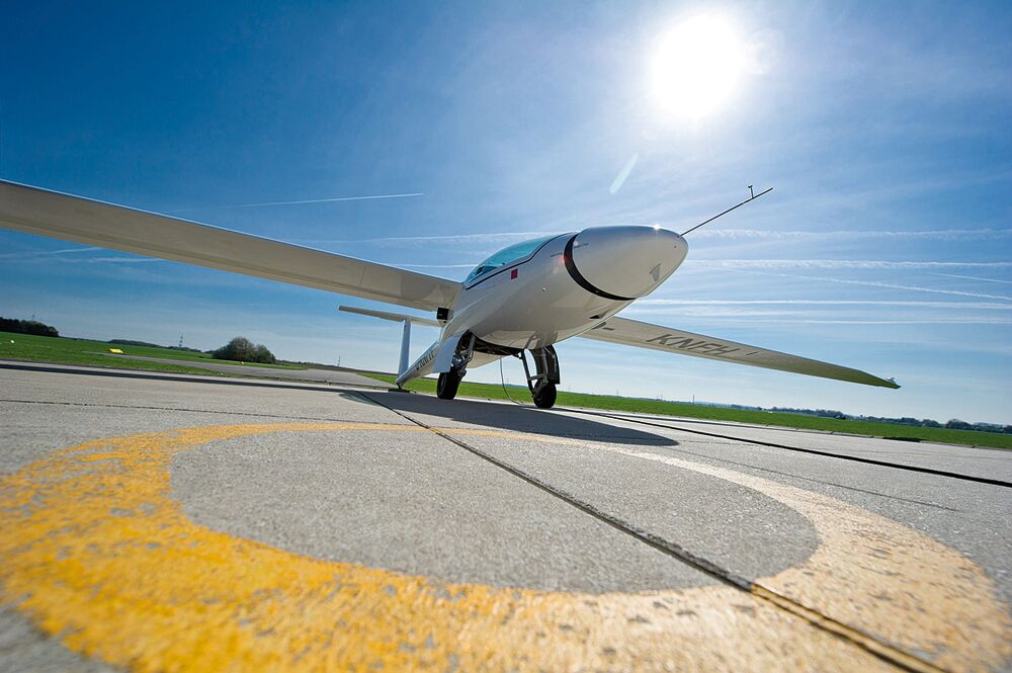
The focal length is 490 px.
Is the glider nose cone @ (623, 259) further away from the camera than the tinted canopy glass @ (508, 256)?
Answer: No.
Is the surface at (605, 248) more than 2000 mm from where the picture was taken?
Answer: Yes.
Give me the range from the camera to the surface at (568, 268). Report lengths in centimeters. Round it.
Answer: ~365 cm.
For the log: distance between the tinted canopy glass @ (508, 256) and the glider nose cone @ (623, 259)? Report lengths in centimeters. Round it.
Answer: ~128 cm.
